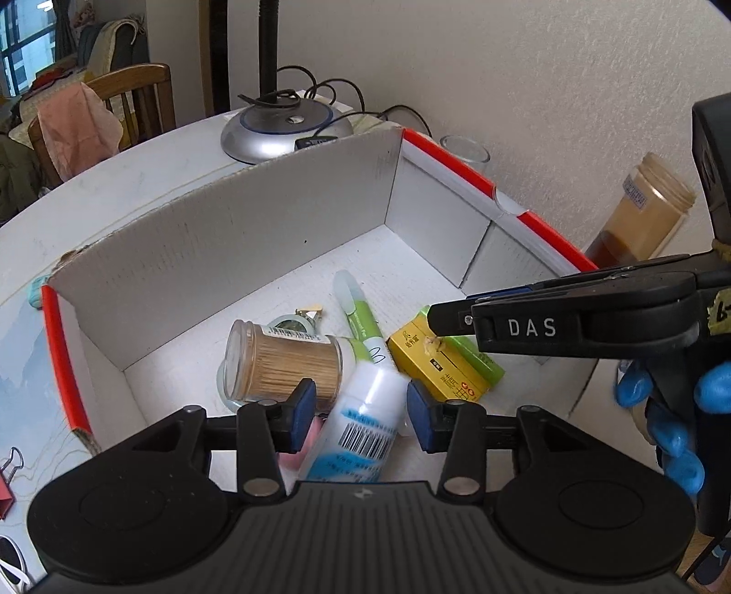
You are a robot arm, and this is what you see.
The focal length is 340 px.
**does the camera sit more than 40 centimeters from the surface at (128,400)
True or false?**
False

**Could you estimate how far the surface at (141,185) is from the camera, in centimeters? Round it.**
About 33 centimeters.

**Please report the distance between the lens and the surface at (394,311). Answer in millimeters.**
About 271 millimeters.

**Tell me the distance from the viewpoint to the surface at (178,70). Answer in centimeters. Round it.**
Estimated at 136 centimeters.

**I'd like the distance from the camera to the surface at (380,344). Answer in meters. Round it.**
Depth: 0.21 meters.

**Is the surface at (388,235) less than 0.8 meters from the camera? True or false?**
True

